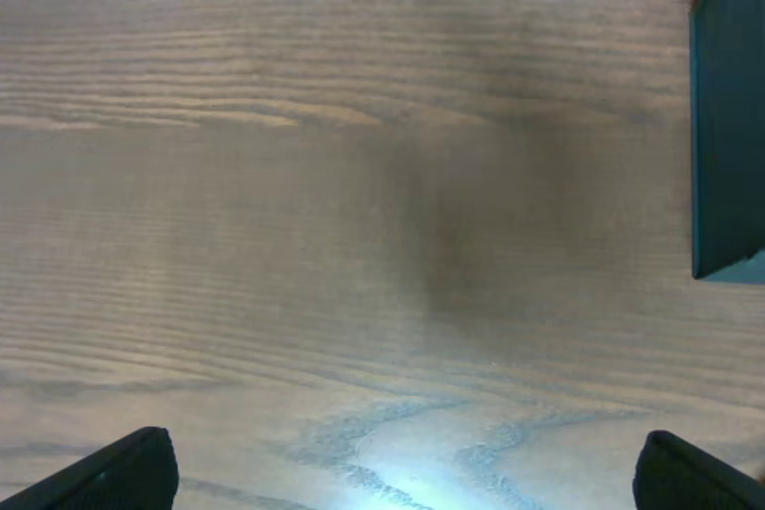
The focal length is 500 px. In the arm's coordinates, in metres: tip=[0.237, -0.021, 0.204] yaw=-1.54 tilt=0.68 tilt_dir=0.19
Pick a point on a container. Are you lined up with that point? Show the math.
Container: pixel (737, 203)
Going straight down, the gripper lands at: (443, 408)
Gap right in the image ≈ 0.153 m
Gap up in the image ≈ 0.106 m
Image right, in the arm's axes = (cos(yaw), sin(yaw)) = (cos(-1.54), sin(-1.54)) = (0.031, -1.000)
Image up, in the arm's axes = (-sin(yaw), cos(yaw)) = (1.000, 0.031)
Move = gap right * image right + gap up * image up = 0.153 * (0.031, -1.000) + 0.106 * (1.000, 0.031) = (0.111, -0.150) m
Goal = tip + move = (0.237, -0.021) + (0.111, -0.150) = (0.348, -0.171) m
Distance to move = sqrt(0.111^2 + (-0.150)^2) = 0.187 m
Lined up (within 0.02 m)? 0.187 >= 0.02, so no
